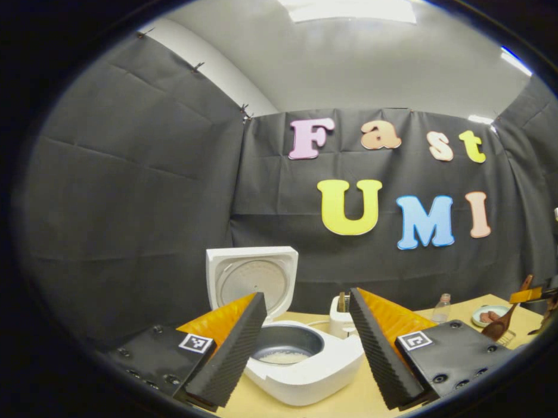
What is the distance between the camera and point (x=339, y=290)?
85.0 centimeters
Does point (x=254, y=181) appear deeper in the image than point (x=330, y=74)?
No
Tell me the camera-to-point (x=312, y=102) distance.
267.5 centimeters
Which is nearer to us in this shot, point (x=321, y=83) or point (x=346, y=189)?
Point (x=346, y=189)
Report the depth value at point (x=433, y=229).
74.7 centimeters
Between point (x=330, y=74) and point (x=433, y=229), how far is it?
254.5 centimeters
